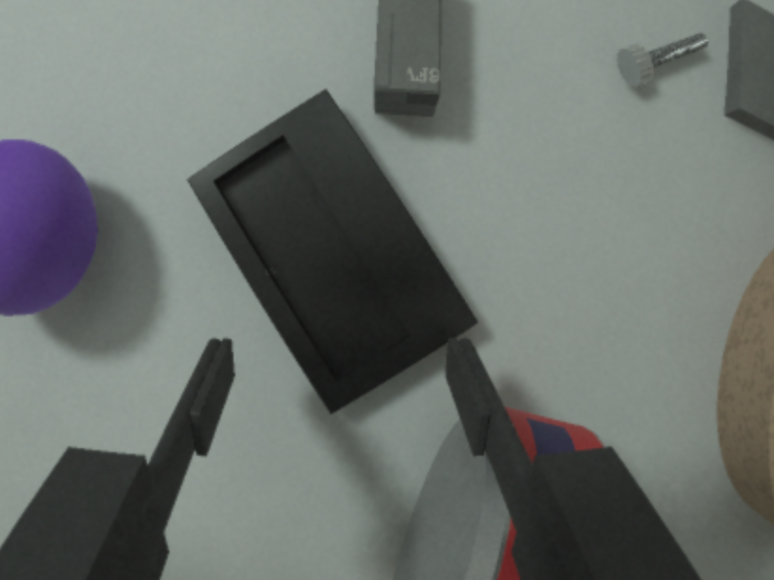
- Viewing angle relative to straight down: 1°
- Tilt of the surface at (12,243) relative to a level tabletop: 39°
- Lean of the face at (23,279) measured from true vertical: 33°
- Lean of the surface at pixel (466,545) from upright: 1°
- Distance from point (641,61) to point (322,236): 5 inches
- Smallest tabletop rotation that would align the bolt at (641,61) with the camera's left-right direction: 23°
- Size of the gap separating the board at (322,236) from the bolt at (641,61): 4 inches
